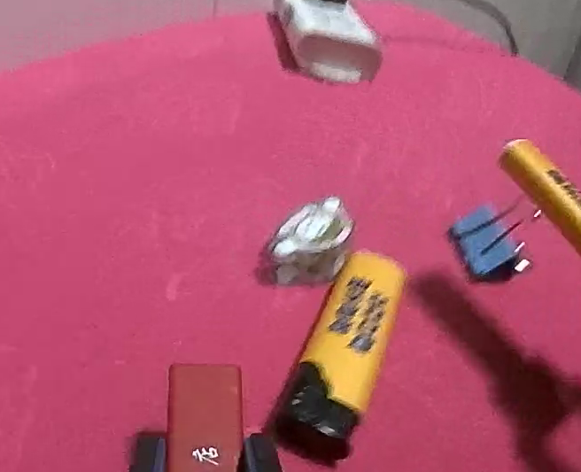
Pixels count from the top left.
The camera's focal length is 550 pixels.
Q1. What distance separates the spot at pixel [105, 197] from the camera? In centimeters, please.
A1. 21.1 cm.

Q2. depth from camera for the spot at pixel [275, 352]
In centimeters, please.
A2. 16.9 cm.

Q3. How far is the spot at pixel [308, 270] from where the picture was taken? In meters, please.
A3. 0.192 m.

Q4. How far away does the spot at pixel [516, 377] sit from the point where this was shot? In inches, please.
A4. 7.1 in.

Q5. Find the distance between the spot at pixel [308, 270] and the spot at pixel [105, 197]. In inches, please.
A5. 3.4 in.

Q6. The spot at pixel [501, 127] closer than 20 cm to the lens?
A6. Nope.

